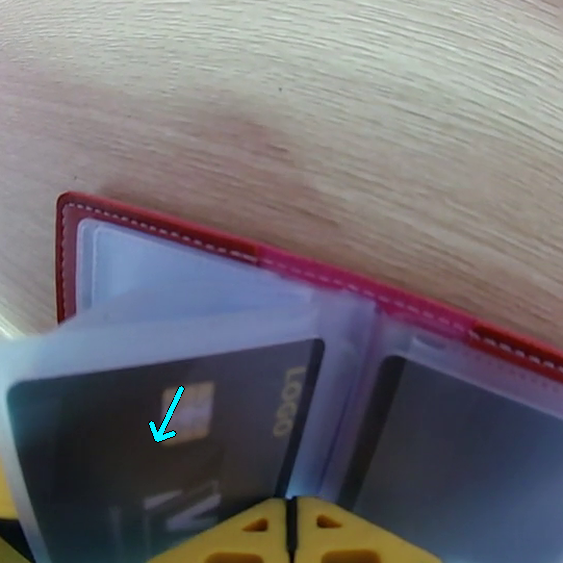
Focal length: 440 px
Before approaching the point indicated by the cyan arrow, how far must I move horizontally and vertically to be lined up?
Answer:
2.2 centimeters left, then 3.7 centimeters up
